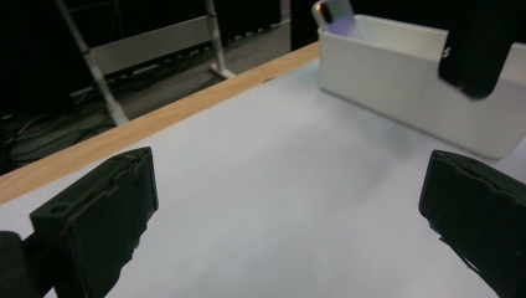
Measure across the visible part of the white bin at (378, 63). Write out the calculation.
Physical size: about 13.6 cm
Edge pixels: (414, 127), (432, 29)
Size in pixels = sqrt((432 - 414)^2 + (127 - 29)^2) = 100 px
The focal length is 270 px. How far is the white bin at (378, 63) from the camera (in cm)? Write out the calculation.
Distance from the camera = focal length * physical size / size in pixels = 270 * 13.6 / 100 = 36.7 cm
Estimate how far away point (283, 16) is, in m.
2.660
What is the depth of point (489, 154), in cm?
29.8
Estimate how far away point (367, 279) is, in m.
0.217
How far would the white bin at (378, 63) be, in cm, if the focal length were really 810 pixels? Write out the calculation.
Distance from the camera = focal length * physical size / size in pixels = 810 * 13.6 / 100 = 110.2 cm
